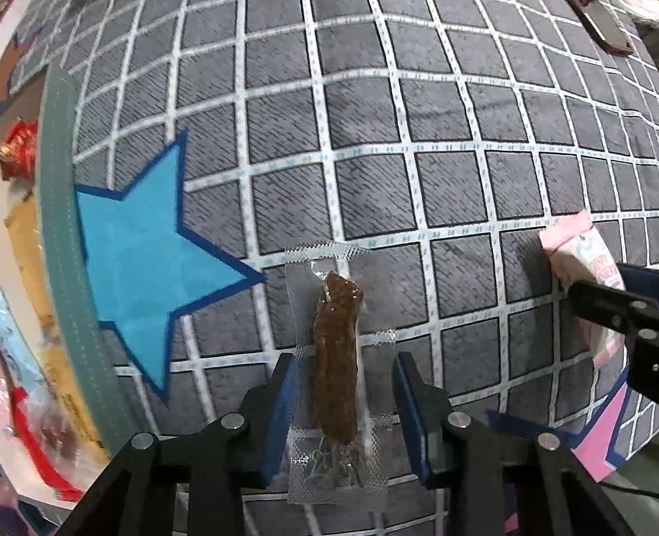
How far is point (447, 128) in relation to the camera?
128 millimetres

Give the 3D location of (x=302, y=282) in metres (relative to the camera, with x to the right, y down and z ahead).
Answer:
(-0.012, 0.006, 0.133)

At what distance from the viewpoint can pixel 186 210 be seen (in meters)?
0.131

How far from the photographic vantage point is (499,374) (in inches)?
5.20

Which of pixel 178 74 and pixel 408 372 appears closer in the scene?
pixel 408 372

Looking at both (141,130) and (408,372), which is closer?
(408,372)

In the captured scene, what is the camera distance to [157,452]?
0.062 m

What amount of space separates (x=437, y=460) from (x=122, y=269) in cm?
15.6

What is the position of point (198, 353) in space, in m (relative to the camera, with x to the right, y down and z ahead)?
(-0.063, 0.040, 0.134)

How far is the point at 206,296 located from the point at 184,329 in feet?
0.068

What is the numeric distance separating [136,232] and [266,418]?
0.112 metres

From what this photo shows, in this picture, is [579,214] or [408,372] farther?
[579,214]

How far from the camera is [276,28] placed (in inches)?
4.92

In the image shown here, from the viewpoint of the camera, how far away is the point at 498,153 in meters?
0.128

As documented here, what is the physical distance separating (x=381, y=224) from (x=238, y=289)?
6.8cm

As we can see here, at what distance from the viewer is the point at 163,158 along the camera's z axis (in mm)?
130

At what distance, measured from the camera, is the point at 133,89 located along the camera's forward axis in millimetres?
127

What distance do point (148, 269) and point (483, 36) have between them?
0.718ft

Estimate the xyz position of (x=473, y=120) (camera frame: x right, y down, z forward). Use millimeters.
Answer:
(69, -73, 127)

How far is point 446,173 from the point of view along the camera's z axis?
129 millimetres

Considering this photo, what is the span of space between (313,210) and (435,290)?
0.209 feet
